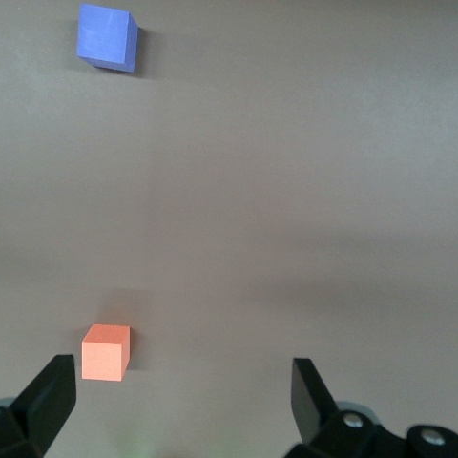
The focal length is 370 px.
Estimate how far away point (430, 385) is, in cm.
63.1
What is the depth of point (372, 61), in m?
0.512
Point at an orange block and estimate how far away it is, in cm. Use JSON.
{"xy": [106, 343], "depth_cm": 54.7}
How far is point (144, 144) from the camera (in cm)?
53.5
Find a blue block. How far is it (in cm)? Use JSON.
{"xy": [108, 31], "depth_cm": 44.9}
